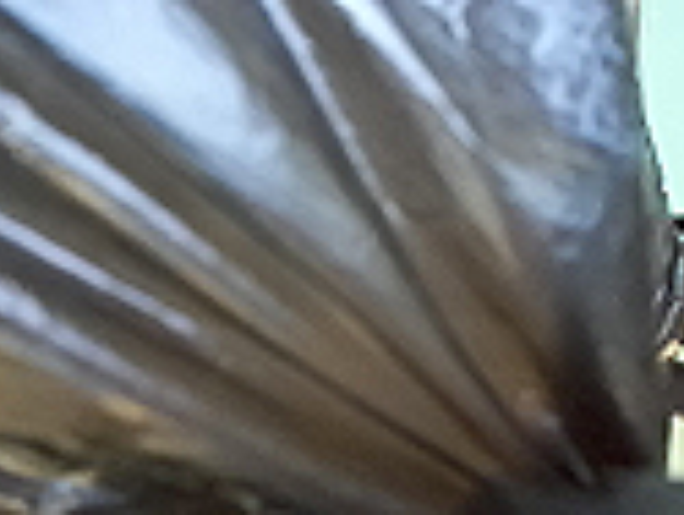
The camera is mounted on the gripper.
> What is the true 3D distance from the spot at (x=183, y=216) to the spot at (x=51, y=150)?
0.025m.
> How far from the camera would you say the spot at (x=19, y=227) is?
0.087m.
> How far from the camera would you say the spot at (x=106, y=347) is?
0.094m.
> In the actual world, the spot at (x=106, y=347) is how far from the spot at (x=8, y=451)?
0.033m.
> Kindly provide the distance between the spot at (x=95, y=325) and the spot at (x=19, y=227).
0.022m.
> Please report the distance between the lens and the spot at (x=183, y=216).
0.095m.
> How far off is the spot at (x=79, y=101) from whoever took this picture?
0.087m.
